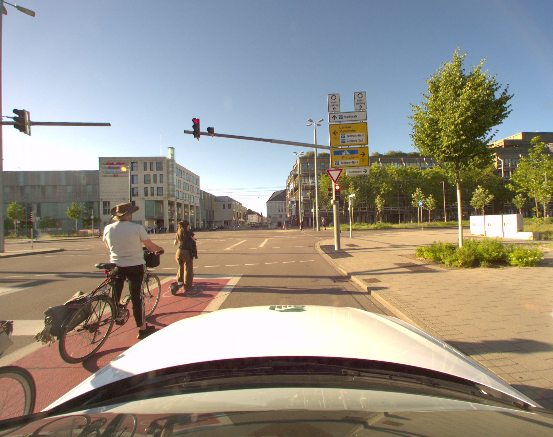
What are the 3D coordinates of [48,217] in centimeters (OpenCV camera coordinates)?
(-5718, -8, 5817)

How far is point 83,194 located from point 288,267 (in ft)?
250

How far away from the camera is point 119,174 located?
2459 inches

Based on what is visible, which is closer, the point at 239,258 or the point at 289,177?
the point at 239,258

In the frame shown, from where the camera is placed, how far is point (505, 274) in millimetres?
4972

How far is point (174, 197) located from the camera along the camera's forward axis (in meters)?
67.9

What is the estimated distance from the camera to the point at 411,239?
1397 centimetres

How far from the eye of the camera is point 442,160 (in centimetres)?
729

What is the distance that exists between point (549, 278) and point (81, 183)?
8285 centimetres

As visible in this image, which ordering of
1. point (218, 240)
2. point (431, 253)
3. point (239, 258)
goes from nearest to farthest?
point (431, 253), point (239, 258), point (218, 240)

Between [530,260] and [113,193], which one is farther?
[113,193]

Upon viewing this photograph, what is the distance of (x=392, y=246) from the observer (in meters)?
11.2

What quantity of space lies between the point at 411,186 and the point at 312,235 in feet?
147

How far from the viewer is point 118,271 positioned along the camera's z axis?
2.94 m

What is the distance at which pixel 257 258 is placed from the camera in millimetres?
9339

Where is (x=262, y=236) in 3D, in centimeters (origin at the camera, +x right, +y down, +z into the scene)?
(-143, 187, 2330)

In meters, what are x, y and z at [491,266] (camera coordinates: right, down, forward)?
(5.72, 1.26, 5.69)

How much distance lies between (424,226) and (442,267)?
28.4 meters

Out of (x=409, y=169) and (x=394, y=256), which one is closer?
(x=394, y=256)

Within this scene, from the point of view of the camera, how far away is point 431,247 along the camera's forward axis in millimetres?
7129

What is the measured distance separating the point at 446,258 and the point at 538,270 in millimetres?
1811

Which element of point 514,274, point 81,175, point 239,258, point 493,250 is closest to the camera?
point 514,274

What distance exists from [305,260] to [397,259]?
3.27 metres
